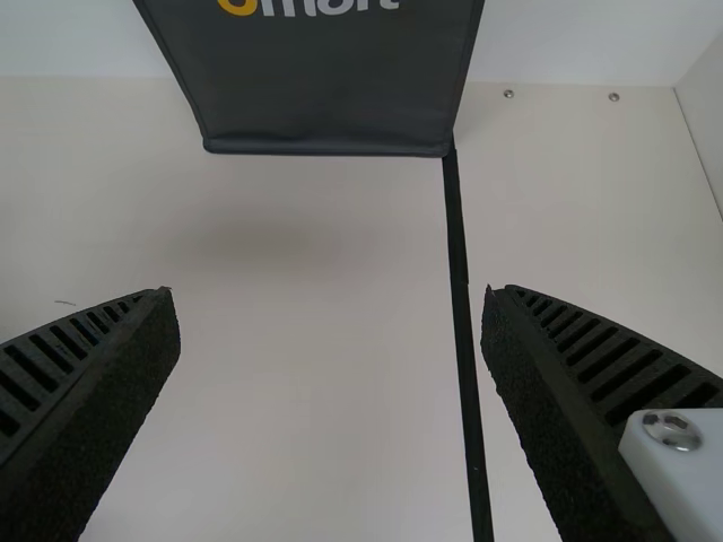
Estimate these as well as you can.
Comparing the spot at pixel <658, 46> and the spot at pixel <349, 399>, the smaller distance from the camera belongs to the spot at pixel <349, 399>.
